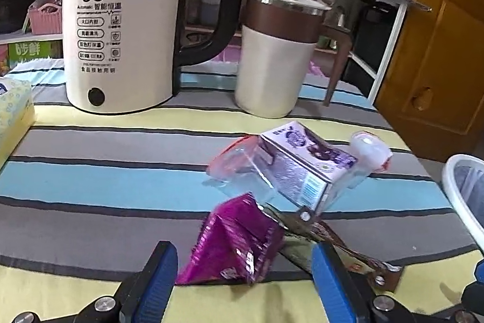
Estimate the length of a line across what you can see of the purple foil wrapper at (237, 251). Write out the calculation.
Actual size ≈ 4.0 cm
Edge pixels: (200, 232), (269, 267)
Size in the image = √((269 − 200)² + (267 − 232)²) = 77 px
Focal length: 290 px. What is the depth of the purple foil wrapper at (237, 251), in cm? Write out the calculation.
Distance from the camera = focal length × actual size / size in the image = 290 × 4.0 / 77 = 15.1 cm
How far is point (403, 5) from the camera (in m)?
0.781
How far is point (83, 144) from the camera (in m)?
0.235
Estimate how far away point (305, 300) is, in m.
0.162
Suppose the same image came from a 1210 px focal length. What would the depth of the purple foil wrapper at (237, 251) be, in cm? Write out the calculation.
Distance from the camera = focal length × actual size / size in the image = 1210 × 4.0 / 77 = 62.9 cm
